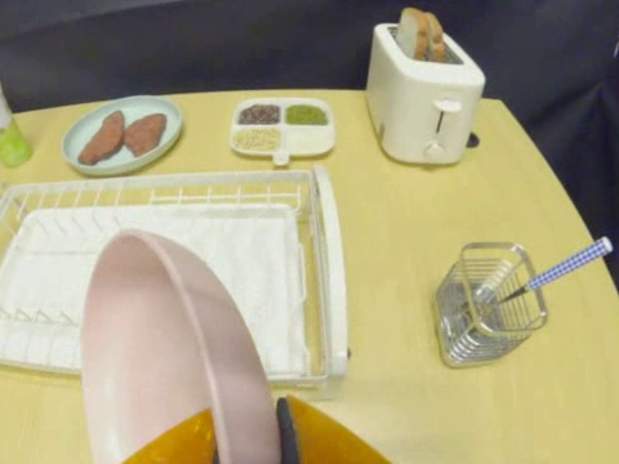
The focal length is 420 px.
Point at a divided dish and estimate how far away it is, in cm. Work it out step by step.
Pixel: (283, 128)
Edges: (230, 131), (334, 131)
Apparent size = 334 - 230 = 104 px
Physical size ≈ 16.4 cm
Depth = focal length × physical size / apparent size = 420 × 16.4 / 104 = 66.2 cm
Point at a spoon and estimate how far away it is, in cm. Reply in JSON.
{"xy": [564, 267], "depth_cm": 27.6}
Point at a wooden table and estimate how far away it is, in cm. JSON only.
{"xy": [424, 402], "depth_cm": 34.0}
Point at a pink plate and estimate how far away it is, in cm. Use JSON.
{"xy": [163, 351], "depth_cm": 22.0}
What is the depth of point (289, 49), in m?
0.721
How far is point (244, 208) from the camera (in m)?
0.501
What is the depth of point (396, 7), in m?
0.632
